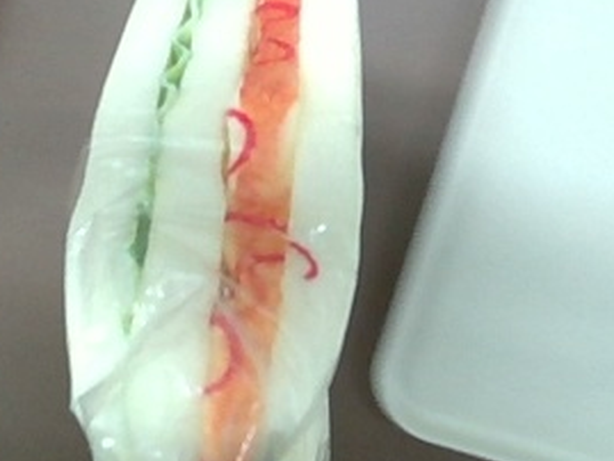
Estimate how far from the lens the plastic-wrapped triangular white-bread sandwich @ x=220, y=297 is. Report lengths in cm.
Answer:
13.4 cm
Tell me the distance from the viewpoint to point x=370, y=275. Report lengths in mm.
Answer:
425 mm
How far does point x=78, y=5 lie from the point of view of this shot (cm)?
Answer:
39.8 cm
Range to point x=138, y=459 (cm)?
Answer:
12.5 cm
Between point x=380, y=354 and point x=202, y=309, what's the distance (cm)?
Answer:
30.9 cm
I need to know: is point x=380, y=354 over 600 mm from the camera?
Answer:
no
